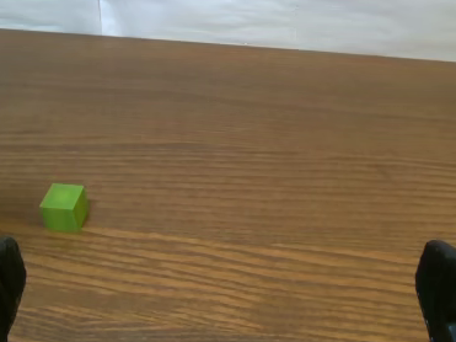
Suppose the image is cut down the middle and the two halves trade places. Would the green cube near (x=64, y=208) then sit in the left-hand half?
no
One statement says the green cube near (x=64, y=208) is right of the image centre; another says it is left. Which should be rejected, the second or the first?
the first
